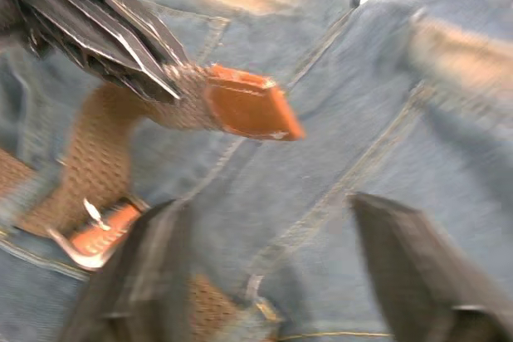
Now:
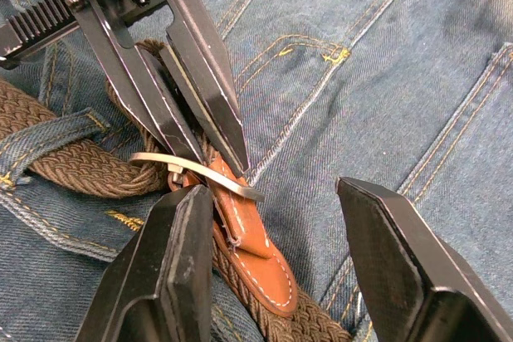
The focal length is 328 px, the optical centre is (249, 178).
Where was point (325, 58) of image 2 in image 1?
hidden
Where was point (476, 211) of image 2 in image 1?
hidden
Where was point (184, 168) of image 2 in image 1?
moved
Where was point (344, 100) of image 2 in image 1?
hidden
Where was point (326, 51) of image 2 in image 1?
hidden
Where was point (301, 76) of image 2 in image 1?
hidden
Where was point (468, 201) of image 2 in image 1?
hidden
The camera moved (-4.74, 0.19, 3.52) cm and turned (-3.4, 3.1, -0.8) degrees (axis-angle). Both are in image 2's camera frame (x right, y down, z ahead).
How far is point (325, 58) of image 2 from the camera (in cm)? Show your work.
In image 1: hidden, so can't triangulate
Depth by eye ≈ 20.2 cm
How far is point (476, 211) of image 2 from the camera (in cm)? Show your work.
In image 1: hidden, so can't triangulate
Depth by eye ≈ 15.7 cm
